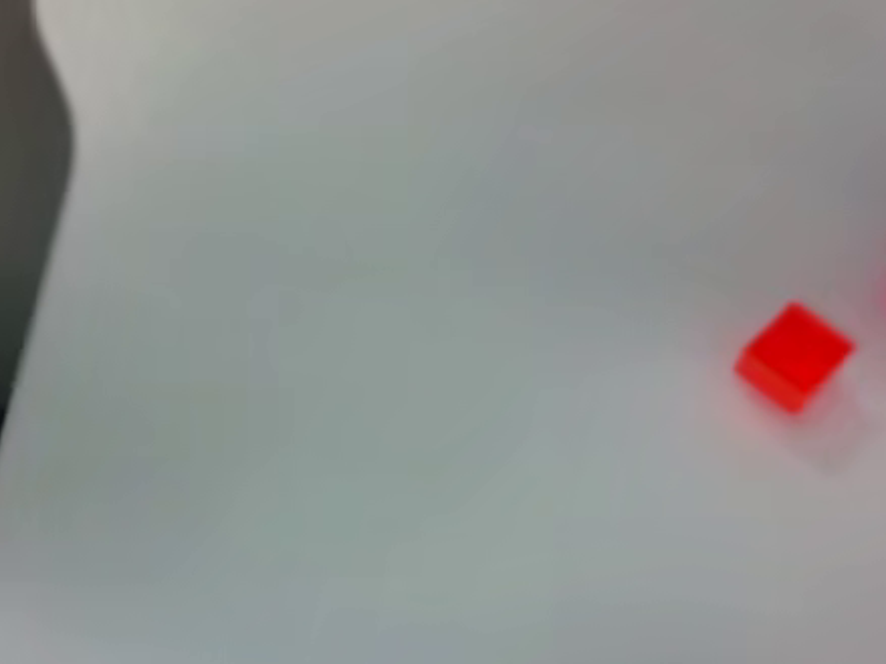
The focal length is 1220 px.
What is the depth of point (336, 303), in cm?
27.8
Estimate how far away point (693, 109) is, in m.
0.284
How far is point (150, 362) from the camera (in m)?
0.278
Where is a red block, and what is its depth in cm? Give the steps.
Location: (794, 354)
Edge pixels: (765, 331), (824, 383)
Size in the image = √((824 - 765)² + (383 - 331)²) = 79 px
True size ≈ 1.6 cm
Distance = focal length × true size / size in the image = 1220 × 1.6 / 79 = 24.7 cm
